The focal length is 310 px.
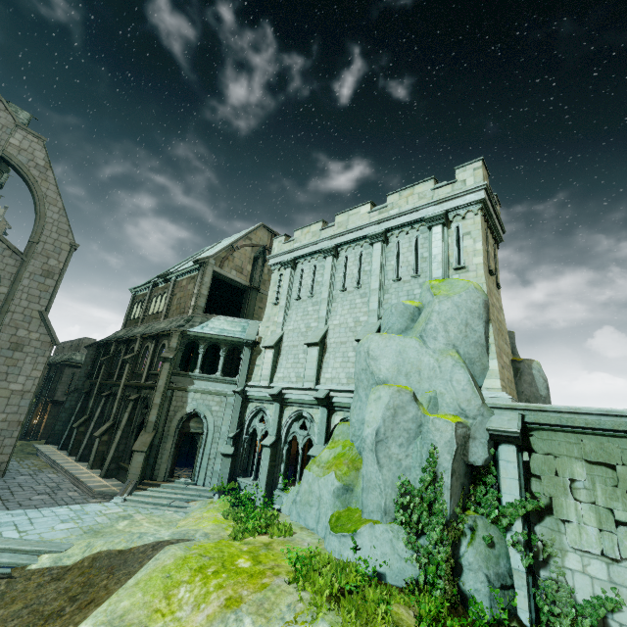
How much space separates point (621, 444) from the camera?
852 cm

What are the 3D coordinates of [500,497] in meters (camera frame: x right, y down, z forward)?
(5.62, 5.53, 9.45)

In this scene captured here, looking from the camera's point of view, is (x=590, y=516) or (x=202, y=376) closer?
(x=590, y=516)

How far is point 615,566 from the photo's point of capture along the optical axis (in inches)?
312

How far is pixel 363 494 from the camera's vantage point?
400 inches

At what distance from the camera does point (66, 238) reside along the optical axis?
67.6 ft

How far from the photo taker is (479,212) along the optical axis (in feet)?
45.4

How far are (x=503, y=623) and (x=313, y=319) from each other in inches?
528

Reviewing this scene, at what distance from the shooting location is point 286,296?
20.0 metres

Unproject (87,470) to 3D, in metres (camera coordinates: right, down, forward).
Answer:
(-14.11, 9.83, 19.59)

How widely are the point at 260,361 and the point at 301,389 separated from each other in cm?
449

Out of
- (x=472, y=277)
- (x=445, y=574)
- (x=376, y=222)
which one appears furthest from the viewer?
(x=376, y=222)

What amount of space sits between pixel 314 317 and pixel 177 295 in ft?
41.7

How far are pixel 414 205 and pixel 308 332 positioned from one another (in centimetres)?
878

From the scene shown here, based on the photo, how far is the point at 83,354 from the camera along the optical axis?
39.8 metres

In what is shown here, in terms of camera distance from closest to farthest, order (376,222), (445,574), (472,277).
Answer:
(445,574), (472,277), (376,222)

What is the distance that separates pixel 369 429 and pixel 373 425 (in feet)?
0.60

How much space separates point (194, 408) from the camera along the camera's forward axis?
18812 mm

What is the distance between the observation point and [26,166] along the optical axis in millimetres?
19469

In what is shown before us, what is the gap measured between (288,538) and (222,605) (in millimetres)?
3721

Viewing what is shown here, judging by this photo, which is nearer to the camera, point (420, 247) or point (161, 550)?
point (161, 550)

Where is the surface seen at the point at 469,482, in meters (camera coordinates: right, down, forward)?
(4.95, 5.36, 9.94)

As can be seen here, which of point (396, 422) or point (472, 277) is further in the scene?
point (472, 277)
